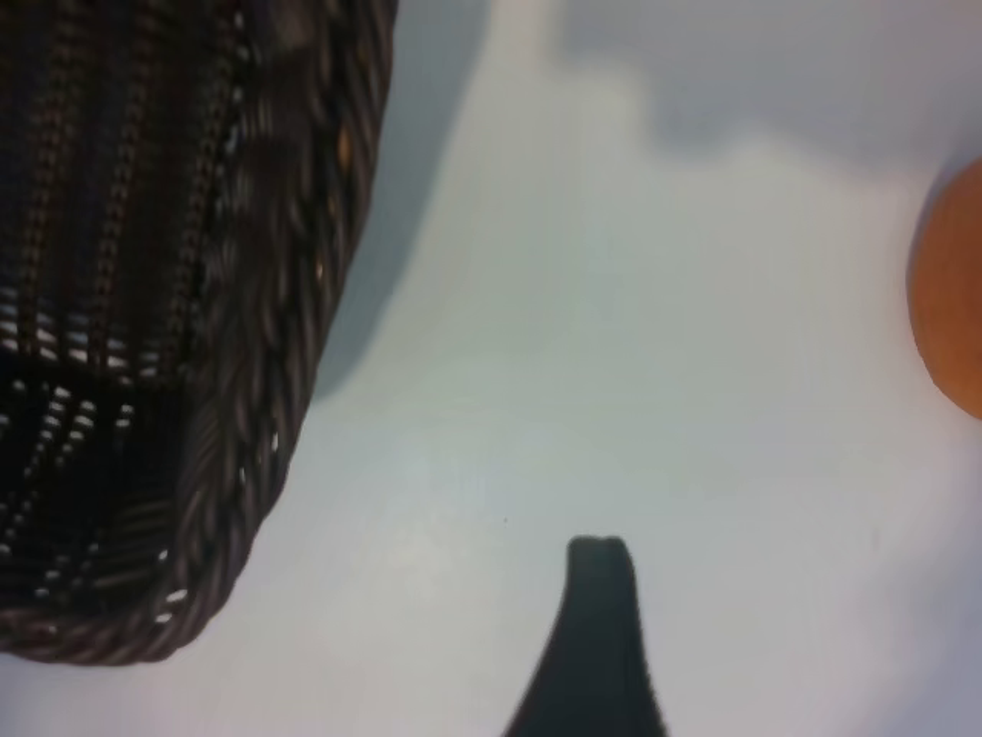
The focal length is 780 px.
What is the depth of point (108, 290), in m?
0.212
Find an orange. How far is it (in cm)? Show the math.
Location: (955, 306)
Endpoints: (944, 168), (944, 393)
Apparent size = 393 − 168 = 225 px
Physical size ≈ 6.3 cm
Distance from the camera = focal length × physical size ÷ apparent size = 780 × 6.3 ÷ 225 = 21.8 cm
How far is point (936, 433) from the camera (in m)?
0.225
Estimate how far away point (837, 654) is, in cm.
23.0
